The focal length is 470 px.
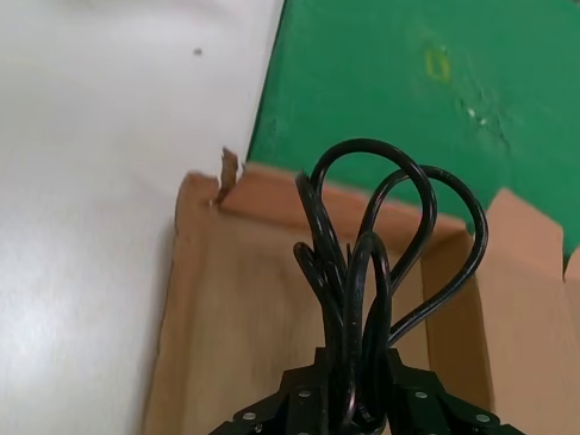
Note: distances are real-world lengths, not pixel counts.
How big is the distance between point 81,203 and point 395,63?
0.318 meters

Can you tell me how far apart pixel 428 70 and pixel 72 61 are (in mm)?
330

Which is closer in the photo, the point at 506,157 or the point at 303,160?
the point at 303,160

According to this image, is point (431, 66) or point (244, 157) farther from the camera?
point (431, 66)

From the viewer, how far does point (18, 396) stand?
241 mm

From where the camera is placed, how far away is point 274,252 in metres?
0.317

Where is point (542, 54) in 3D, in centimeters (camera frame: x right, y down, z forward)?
(33.5, -21.7, 58.4)

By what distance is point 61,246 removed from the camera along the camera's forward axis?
274mm

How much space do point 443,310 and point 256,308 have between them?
0.140 m

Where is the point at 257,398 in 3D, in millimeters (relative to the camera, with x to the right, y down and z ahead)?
(-18, 106, 281)

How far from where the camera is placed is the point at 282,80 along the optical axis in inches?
15.11

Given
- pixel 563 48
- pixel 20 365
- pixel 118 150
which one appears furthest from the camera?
pixel 563 48

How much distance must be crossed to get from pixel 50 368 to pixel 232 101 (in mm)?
214

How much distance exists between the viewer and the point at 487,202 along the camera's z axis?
433 millimetres

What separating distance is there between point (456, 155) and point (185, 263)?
0.971ft

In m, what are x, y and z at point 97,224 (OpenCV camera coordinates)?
(-0.114, 0.004, 0.286)

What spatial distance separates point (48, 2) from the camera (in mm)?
330

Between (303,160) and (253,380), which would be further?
(303,160)

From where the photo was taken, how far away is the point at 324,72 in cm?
40.7

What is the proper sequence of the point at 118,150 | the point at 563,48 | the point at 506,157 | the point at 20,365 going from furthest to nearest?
the point at 563,48 > the point at 506,157 > the point at 118,150 > the point at 20,365

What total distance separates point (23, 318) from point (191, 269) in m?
0.087

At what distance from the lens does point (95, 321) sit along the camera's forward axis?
266mm

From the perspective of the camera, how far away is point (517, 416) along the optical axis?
0.308 m
